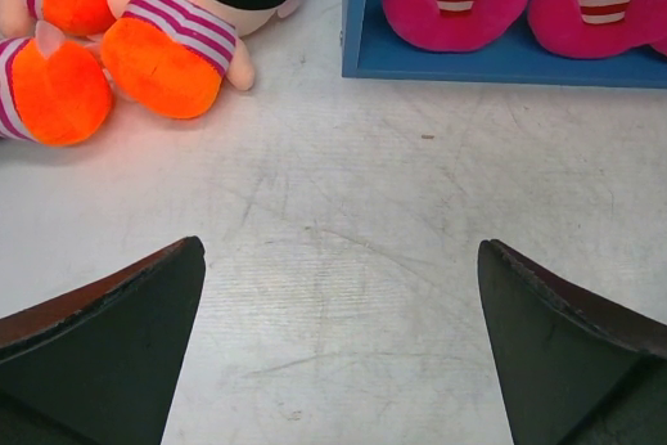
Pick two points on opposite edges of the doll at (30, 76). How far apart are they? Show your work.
Actual span ≈ 6.8 cm
Endpoints: (27, 141), (33, 38)
Span in the image = √((33 - 27)² + (141 - 38)²) = 103 px
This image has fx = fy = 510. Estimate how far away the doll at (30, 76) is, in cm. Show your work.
Depth = focal length · actual span / span in the image = 510 · 6.8 / 103 = 33.7 cm
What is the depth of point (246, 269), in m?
0.37
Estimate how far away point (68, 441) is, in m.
0.08
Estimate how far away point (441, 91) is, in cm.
42.7
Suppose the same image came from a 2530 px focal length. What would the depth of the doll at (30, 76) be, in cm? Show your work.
Depth = focal length · actual span / span in the image = 2530 · 6.8 / 103 = 167.0 cm
